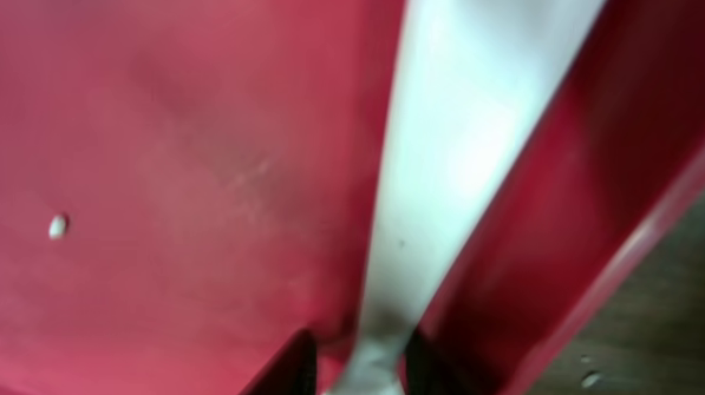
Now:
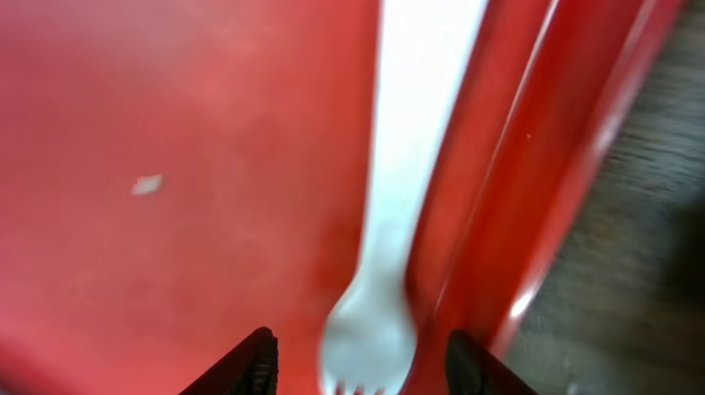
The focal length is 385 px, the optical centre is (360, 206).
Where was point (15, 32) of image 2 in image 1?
out of view
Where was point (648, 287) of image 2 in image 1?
[693, 293]
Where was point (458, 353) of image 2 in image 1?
on the gripper
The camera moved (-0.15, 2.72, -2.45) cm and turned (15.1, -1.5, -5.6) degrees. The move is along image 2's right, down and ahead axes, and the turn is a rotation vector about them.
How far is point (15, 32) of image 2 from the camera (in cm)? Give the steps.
Same point in image 1: out of view, so can't triangulate
Depth by eye ≈ 9.7 cm
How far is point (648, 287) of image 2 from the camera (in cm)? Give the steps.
Same point in image 1: (693, 293)
Lens distortion: small
With the camera's turn undone = (693, 293) rotated by (-15.1, 1.5, 5.6) degrees = (735, 452)
Parallax in y = 452 - 287 = 165 px
Pixels from centre = 452 - 206 = 246 px
Depth = (focal length * move down - pixels from centre * move ahead) / parallax = (385 * 2.72 - 246 * (-2.45)) / 165 = (1047.2 - (-602.7)) / 165 = 1649.9 / 165 = 10.0 cm
